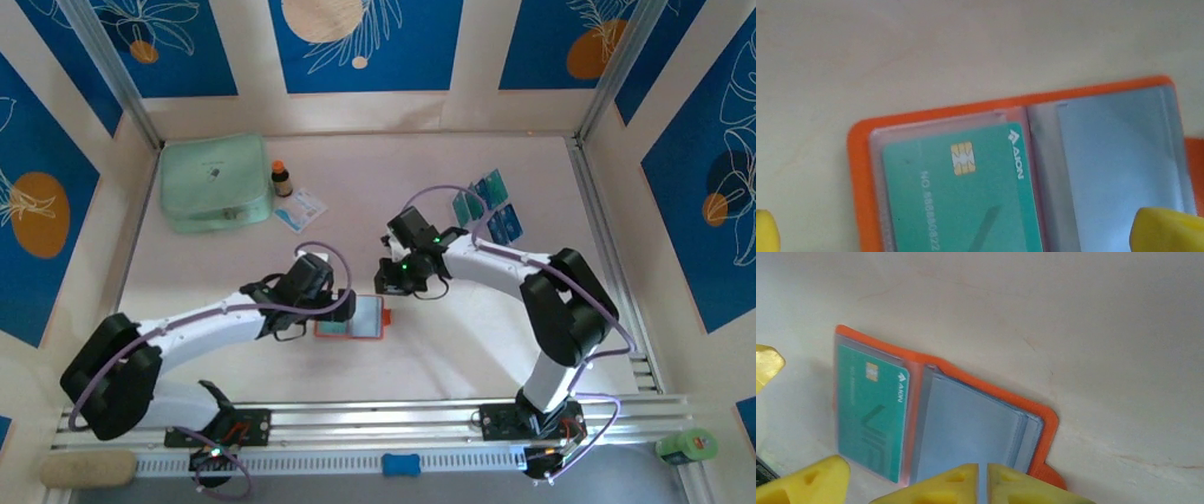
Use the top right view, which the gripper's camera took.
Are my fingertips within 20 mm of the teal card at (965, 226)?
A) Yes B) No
B
